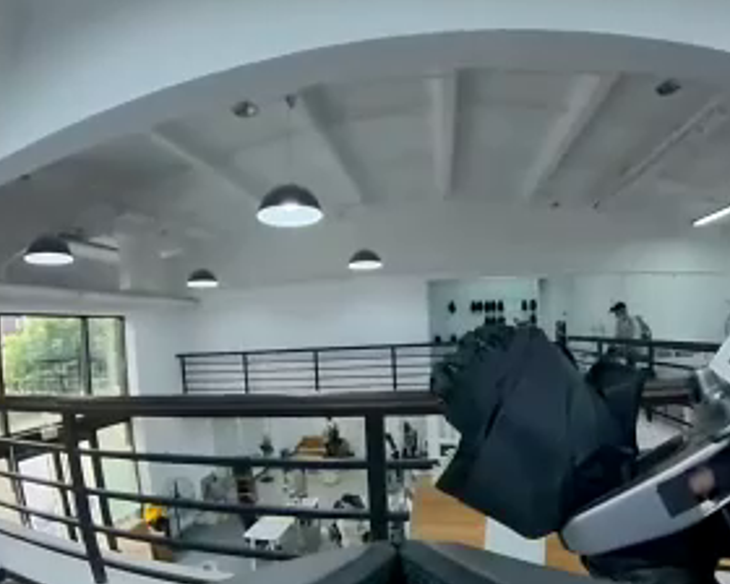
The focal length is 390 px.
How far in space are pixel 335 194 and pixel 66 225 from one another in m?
3.943

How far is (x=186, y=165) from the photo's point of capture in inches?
185.65

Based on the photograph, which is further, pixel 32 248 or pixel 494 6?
pixel 32 248

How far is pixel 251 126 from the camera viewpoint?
14.006ft

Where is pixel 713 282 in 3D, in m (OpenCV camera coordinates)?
(7.062, -0.444, 6.444)

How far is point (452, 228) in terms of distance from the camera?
730.0 cm

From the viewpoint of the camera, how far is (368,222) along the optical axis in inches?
292.49

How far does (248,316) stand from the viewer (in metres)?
7.757

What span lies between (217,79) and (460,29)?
0.880 meters

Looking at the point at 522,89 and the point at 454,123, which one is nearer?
the point at 522,89

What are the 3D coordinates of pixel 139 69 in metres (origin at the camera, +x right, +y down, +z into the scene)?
(-0.922, -0.944, 1.443)

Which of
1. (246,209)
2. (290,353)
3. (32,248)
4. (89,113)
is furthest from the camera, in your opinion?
(290,353)

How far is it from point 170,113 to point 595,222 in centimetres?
752.6

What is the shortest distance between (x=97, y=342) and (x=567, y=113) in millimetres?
7990

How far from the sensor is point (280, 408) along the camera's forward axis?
4.093 ft

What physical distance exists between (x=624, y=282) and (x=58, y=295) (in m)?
9.666

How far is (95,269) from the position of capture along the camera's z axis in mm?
5345

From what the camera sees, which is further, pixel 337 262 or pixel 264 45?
pixel 337 262

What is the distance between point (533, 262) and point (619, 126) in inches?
125.73

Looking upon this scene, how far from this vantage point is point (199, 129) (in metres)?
4.100

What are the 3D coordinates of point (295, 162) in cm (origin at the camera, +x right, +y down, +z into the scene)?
(-93.2, -175.9, 528.7)

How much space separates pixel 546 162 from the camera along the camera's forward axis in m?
5.450

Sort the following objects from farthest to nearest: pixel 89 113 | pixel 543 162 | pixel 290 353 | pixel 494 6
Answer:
pixel 290 353
pixel 543 162
pixel 89 113
pixel 494 6
